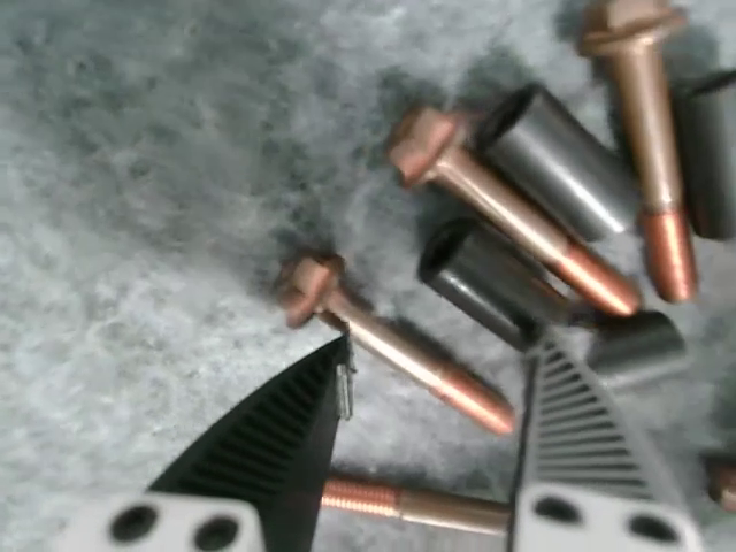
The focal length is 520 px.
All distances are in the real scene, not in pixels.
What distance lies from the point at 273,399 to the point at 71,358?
60 millimetres

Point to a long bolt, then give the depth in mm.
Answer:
(518, 230), 114 mm

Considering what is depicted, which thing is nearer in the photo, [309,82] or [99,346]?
[309,82]

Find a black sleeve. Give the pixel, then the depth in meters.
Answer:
[483, 282], 0.112 meters

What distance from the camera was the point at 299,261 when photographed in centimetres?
11.5

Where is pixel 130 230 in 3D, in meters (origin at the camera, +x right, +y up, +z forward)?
(-0.055, 0.011, 0.120)

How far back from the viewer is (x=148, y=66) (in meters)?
0.107

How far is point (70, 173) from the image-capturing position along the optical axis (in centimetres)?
11.5

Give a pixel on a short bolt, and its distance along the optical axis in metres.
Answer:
(397, 351), 0.123 metres

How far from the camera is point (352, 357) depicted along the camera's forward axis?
5.12 inches

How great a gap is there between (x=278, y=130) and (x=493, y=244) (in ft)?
0.172

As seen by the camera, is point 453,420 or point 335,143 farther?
point 453,420

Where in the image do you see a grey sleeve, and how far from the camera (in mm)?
[558,161], 104 mm

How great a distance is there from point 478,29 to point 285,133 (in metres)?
0.044

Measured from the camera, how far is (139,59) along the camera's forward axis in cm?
10.6

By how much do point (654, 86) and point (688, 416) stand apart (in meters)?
0.085

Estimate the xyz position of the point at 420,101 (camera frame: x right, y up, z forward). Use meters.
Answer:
(0.011, 0.036, 0.107)

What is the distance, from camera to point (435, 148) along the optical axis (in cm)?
10.3

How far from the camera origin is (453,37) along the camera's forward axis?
4.05 inches

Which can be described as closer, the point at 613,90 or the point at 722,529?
the point at 613,90

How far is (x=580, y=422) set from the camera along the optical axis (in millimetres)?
93
